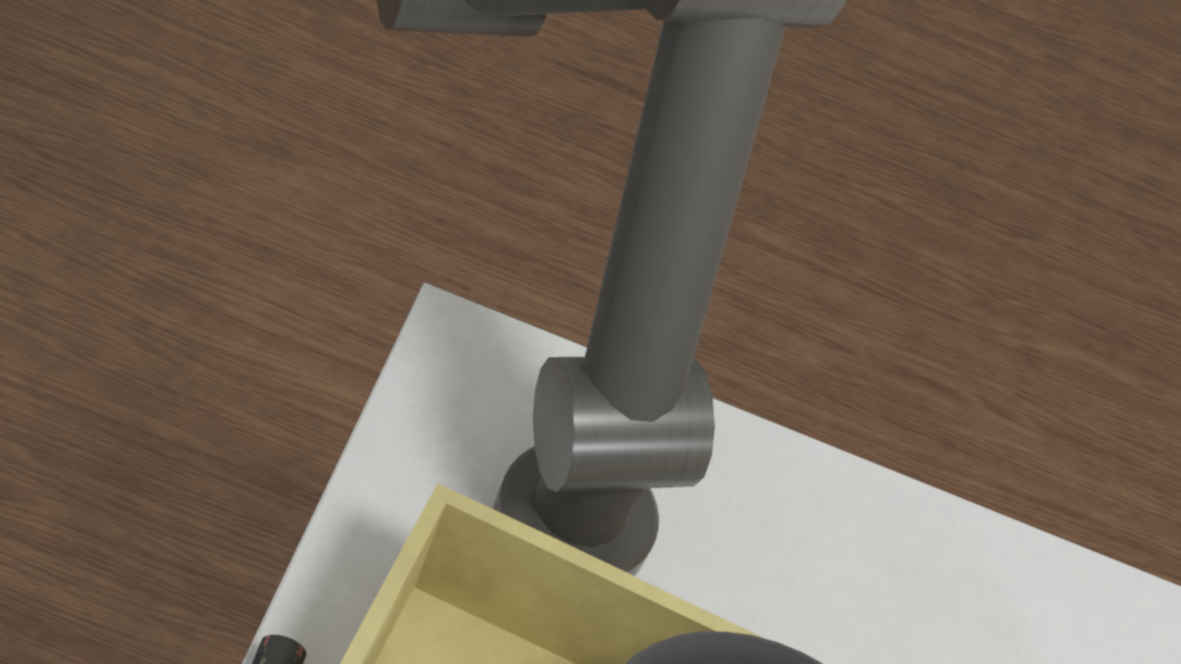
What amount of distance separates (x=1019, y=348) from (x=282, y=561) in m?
1.243

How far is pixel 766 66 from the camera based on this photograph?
1085mm

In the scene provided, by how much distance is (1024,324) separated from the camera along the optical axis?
9.539 feet

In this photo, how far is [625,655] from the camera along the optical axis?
1279mm

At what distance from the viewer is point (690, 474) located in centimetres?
125.6

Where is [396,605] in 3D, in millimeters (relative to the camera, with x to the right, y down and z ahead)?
(-130, 183, 1208)

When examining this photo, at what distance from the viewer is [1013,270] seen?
2.976 m

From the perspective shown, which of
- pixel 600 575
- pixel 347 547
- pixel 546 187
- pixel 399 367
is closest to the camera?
pixel 600 575

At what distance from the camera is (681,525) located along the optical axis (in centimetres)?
141.2

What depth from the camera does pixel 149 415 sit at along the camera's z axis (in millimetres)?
2380

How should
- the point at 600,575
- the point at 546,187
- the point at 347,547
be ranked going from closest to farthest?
the point at 600,575, the point at 347,547, the point at 546,187

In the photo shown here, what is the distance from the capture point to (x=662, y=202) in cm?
112.9

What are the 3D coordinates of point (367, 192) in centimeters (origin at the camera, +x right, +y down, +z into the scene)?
(-33.4, -21.0, 271.4)

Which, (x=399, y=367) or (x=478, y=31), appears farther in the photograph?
(x=399, y=367)

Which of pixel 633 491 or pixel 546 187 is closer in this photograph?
pixel 633 491

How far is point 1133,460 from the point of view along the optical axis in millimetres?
2789

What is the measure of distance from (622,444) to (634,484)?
4.4cm

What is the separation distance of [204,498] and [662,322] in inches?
50.78

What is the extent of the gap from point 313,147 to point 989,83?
126.0 centimetres

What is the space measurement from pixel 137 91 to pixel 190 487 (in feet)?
2.294

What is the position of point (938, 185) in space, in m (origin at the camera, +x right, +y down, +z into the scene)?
(0.588, -0.247, 3.054)

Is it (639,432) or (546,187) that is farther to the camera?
(546,187)

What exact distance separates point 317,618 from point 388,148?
5.178ft
